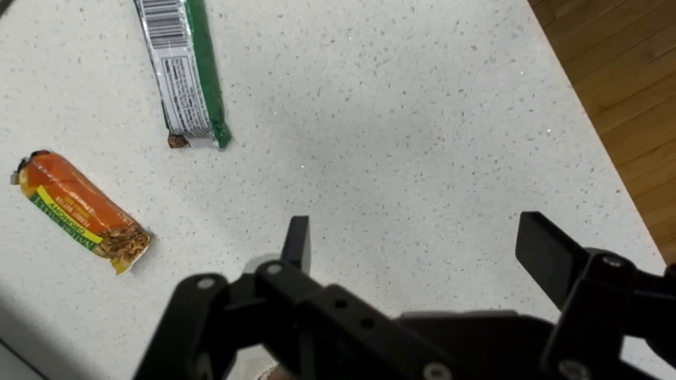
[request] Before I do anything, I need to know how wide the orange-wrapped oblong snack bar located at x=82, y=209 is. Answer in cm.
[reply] About 4.7 centimetres
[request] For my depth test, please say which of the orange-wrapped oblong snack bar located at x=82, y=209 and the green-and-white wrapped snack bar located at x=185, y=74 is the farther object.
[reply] The orange-wrapped oblong snack bar
